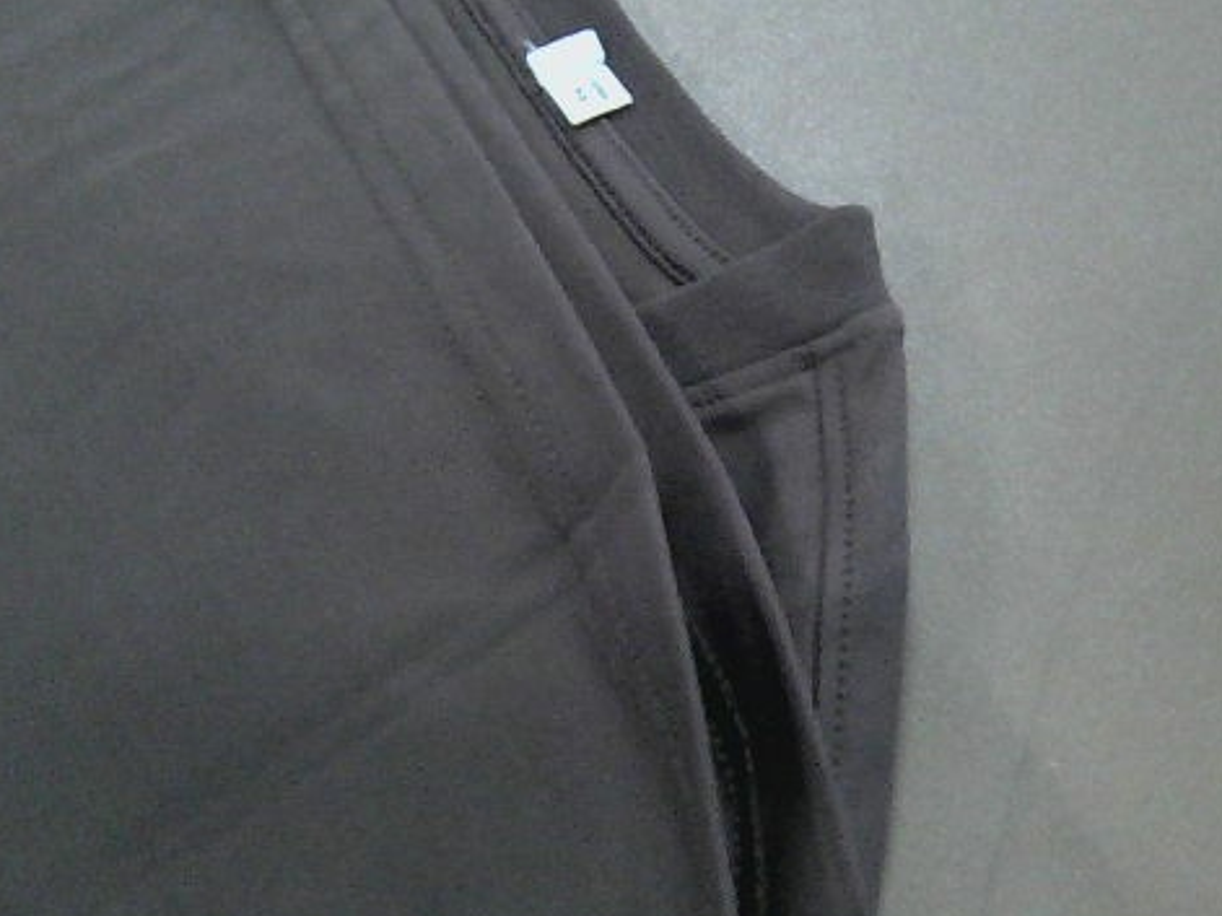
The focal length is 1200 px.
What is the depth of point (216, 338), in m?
0.206
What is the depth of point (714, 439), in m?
0.189
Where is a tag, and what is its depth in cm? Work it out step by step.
Location: (579, 81)
Edge pixels: (545, 93), (606, 59)
Size in pixels = √((606 − 545)² + (93 − 59)²) = 70 px
Actual size ≈ 1.3 cm
Depth = focal length × actual size / size in pixels = 1200 × 1.3 / 70 = 22.3 cm
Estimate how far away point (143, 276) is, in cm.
21.2
